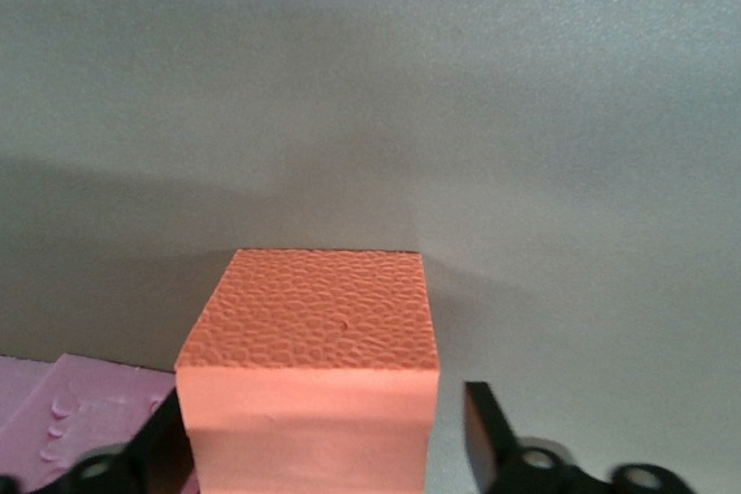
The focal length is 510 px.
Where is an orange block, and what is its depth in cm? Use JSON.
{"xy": [306, 367], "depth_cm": 11.2}
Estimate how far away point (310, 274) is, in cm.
14.9
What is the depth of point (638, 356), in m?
0.180
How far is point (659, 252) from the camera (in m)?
0.164
